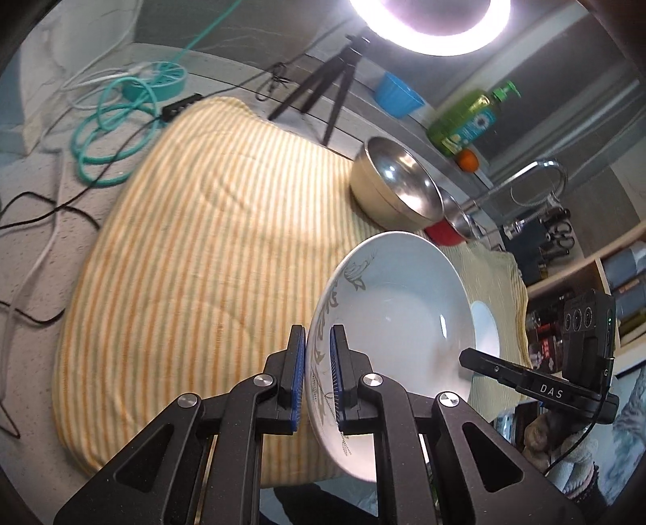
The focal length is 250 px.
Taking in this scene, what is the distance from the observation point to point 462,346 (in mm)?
194

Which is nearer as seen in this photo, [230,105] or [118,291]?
[118,291]

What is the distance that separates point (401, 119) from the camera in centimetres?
47.0

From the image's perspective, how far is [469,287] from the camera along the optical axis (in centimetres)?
41.4

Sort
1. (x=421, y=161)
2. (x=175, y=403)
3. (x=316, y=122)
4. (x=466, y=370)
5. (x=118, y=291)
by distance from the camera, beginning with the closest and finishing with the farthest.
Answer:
(x=175, y=403)
(x=118, y=291)
(x=466, y=370)
(x=316, y=122)
(x=421, y=161)

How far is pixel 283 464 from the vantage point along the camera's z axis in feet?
0.51

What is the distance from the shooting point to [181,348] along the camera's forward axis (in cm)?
15.8

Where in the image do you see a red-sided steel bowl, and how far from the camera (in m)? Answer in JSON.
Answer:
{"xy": [451, 230], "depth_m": 0.345}

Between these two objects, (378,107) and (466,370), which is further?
(378,107)

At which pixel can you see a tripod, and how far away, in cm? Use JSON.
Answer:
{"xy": [341, 92], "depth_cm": 31.7}

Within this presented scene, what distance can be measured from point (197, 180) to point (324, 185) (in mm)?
158

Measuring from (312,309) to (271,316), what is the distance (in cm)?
4.1

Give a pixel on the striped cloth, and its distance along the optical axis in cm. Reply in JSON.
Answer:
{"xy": [210, 250], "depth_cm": 19.8}

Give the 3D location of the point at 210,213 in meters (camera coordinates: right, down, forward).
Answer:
(-0.100, -0.051, 0.211)

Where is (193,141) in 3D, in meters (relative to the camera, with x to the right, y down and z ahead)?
(-0.139, -0.140, 0.224)

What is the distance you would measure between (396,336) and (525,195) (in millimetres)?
833

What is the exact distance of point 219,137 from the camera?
24.7cm

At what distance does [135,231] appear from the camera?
0.17 metres

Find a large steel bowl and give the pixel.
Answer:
(396,189)

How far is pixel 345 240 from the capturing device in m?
0.28

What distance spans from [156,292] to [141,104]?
11.85 inches
